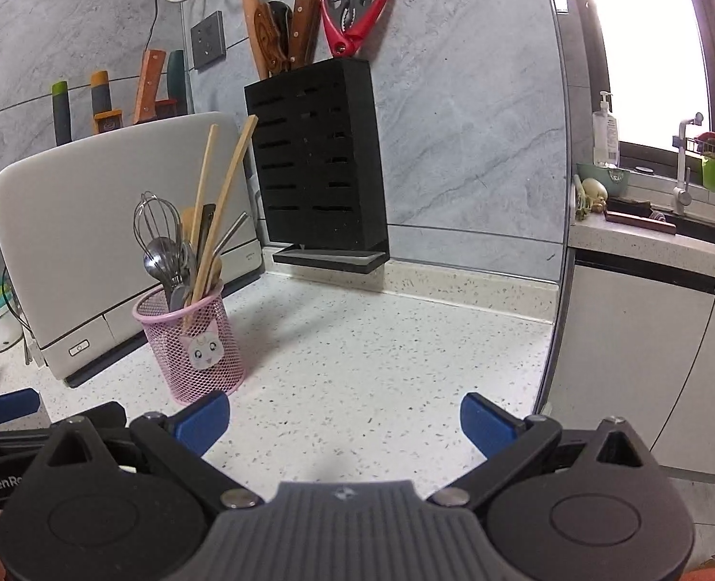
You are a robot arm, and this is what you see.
- the point at <596, 206> to the holder at <194, 350> dist: 37 inches.
- Euclidean distance the point at <496, 427> to the point at <261, 391>: 10 inches.
- camera range to the holder at <194, 350>: 11 inches.
- the point at <496, 427> range from camera: 4 inches.
